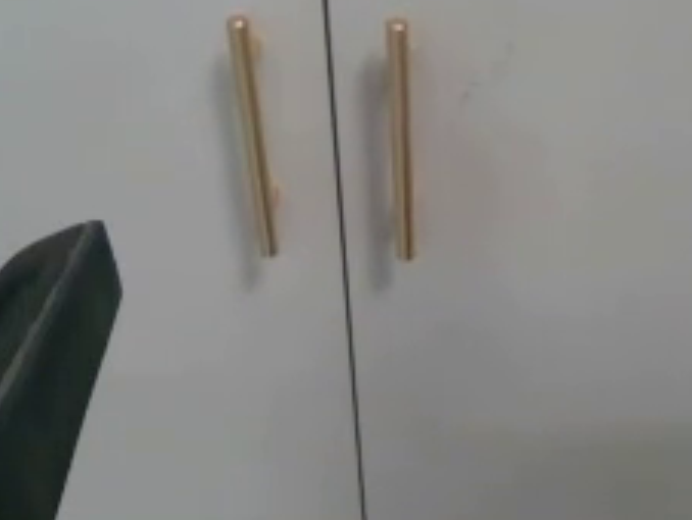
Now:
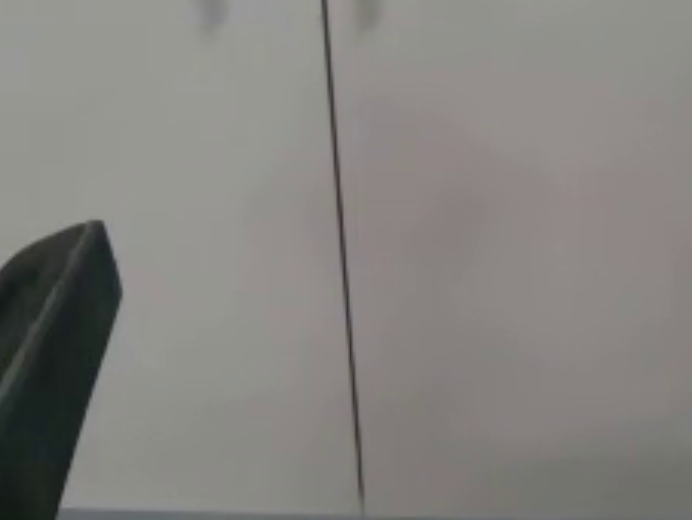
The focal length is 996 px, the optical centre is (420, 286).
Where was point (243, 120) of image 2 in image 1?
[274, 353]
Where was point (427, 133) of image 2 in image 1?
[429, 363]
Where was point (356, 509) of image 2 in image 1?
out of view
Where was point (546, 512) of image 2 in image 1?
out of view
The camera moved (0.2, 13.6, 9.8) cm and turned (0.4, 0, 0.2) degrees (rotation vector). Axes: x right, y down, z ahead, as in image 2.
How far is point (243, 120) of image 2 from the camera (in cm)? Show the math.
Match in image 1: (274, 353)
Lens distortion: small
Without the rotation = (274, 353) rotated by (-0.4, 0, -0.2) degrees = (274, 360)
Disparity in y = 360 - 120 = 240 px
Pixels from centre = 360 - 286 = 74 px
Depth = (focal length · move down - pixels from centre · move ahead) / disparity = (996 · 13.6 - 74 · 9.8) / 240 = (13545.6 - 725.2) / 240 = 12820.4 / 240 = 53.4 cm
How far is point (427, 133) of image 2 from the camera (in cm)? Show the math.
Match in image 1: (429, 363)
Lens distortion: small
Without the rotation = (429, 363) rotated by (-0.4, 0, -0.2) degrees = (429, 370)
Disparity in y = 370 - 133 = 237 px
Pixels from centre = 370 - 286 = 84 px
Depth = (focal length · move down - pixels from centre · move ahead) / disparity = (996 · 13.6 - 84 · 9.8) / 237 = (13545.6 - 823.2) / 237 = 12722.4 / 237 = 53.7 cm
